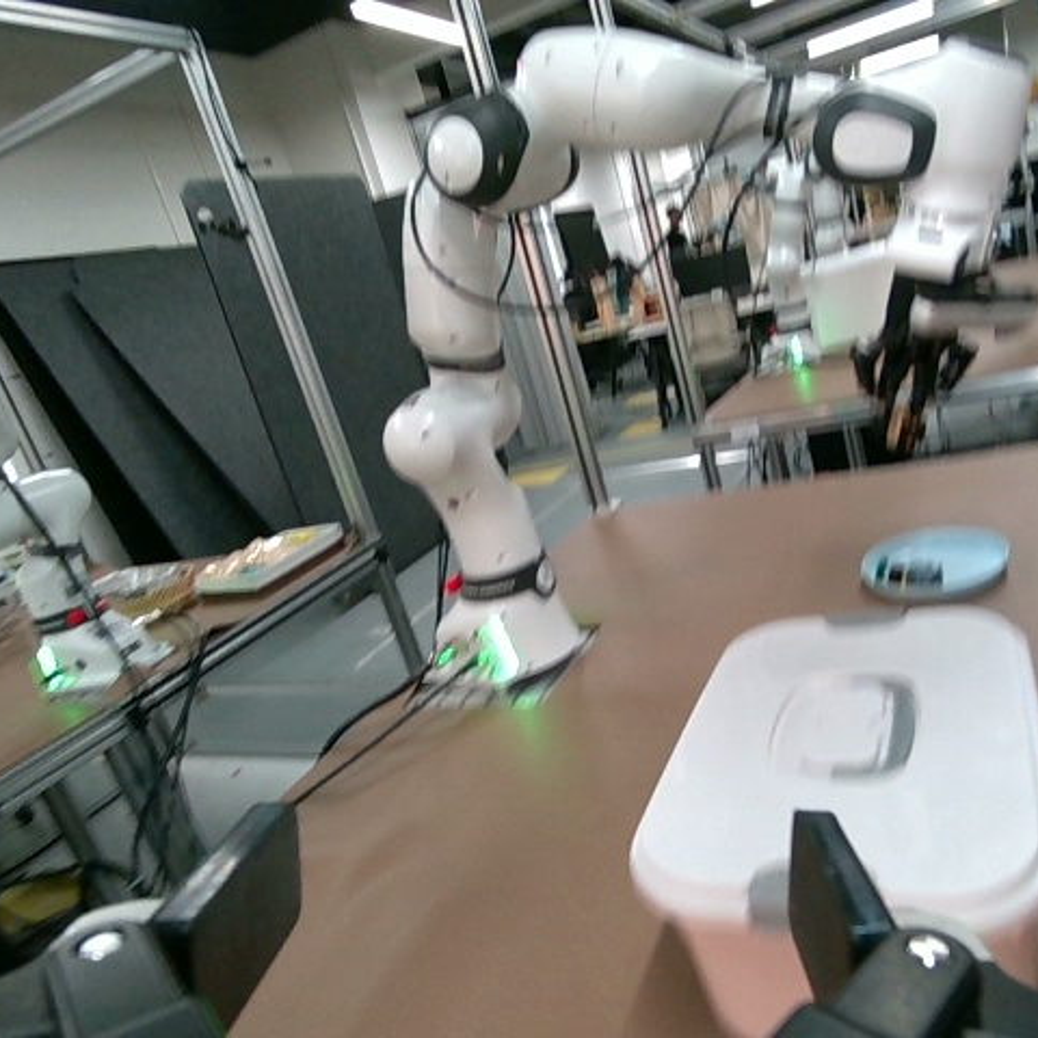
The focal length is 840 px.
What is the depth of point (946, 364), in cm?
87.6
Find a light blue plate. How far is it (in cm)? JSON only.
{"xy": [937, 563], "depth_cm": 108.3}
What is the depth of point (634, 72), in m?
0.799
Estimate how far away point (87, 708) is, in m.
1.445
